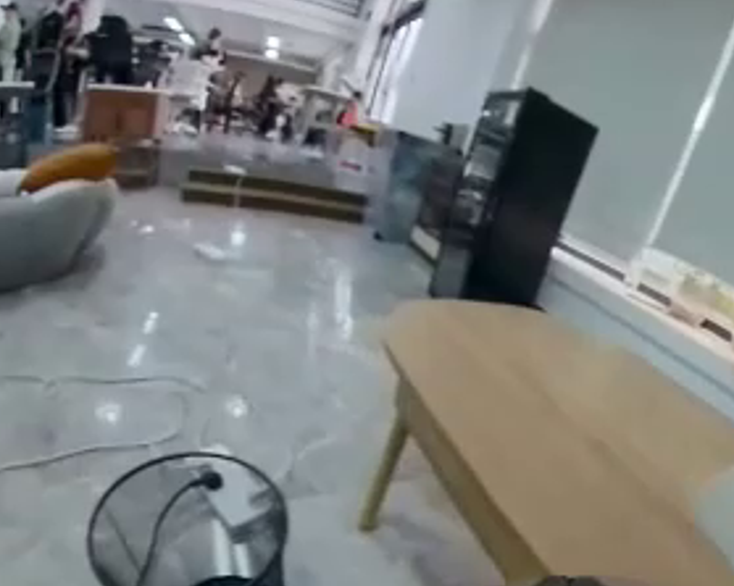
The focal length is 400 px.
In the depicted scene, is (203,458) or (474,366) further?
(203,458)

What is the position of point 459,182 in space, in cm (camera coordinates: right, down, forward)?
(39.9, -52.6, 188.3)

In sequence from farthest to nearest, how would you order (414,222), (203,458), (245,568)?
(414,222)
(203,458)
(245,568)

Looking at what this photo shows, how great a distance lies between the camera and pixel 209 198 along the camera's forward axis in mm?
3213

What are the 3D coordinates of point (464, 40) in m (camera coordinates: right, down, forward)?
(0.658, -2.263, 3.386)

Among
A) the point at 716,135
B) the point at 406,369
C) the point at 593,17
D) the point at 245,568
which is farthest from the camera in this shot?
the point at 593,17

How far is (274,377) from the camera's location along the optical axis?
121.8 centimetres

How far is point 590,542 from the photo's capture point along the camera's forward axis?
8.39 inches

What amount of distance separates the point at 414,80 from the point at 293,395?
13.913ft

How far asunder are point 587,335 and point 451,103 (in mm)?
3283

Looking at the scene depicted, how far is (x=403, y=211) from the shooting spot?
120.41 inches

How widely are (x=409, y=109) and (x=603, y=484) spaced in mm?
4714

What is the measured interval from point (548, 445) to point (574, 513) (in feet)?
0.29

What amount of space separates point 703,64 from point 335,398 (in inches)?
82.81

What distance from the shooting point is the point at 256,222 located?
9.581 feet

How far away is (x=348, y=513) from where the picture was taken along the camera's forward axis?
2.530ft

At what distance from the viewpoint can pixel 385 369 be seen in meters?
1.35

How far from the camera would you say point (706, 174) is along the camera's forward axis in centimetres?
128.9

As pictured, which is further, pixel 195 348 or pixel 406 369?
pixel 195 348

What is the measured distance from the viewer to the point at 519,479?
0.28m

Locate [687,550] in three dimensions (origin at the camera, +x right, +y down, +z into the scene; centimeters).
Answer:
(22.9, 19.8, 19.2)

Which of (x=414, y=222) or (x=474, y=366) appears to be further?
(x=414, y=222)

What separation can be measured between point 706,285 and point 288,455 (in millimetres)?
1721
